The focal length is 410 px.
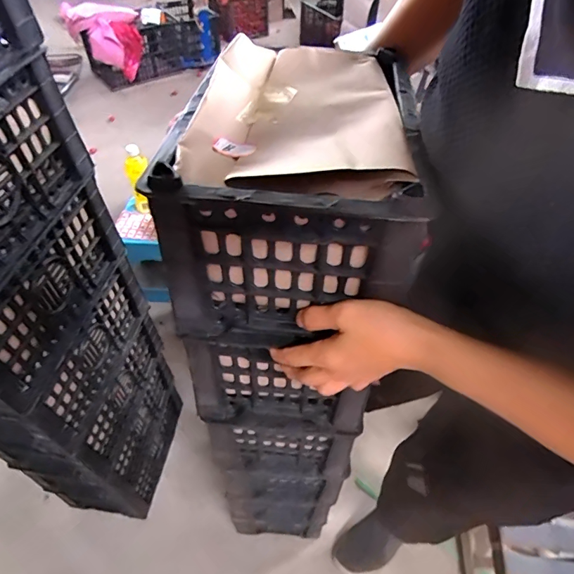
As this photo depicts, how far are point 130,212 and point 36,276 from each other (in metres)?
0.82

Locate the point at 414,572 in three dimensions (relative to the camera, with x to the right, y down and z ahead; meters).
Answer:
(0.290, 0.649, 0.934)

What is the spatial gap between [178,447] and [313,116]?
3.222ft

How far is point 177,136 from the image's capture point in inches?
12.83

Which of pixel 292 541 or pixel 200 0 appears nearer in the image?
pixel 292 541

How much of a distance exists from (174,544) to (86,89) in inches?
92.07

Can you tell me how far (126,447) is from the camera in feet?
2.83

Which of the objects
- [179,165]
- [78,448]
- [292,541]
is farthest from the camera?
[292,541]

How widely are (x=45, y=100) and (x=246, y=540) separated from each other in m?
0.97

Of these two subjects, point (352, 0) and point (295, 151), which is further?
point (352, 0)

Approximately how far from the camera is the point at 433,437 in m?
0.56

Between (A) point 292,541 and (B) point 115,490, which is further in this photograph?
(A) point 292,541

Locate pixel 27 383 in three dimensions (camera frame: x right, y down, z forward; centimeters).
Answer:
(-33.3, 12.4, 52.7)

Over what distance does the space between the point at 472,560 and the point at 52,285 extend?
1047mm

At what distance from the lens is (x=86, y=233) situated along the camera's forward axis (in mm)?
608

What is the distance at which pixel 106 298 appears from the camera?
27.25 inches

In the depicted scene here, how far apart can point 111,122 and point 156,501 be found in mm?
1989

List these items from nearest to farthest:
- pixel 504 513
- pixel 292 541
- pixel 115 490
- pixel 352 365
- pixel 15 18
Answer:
pixel 352 365 → pixel 15 18 → pixel 504 513 → pixel 115 490 → pixel 292 541

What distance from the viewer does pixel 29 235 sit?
0.49 m

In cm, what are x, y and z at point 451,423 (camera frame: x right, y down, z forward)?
(22.0, 18.3, 54.8)

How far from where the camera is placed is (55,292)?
563 millimetres

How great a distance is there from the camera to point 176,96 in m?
2.52

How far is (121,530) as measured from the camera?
972mm
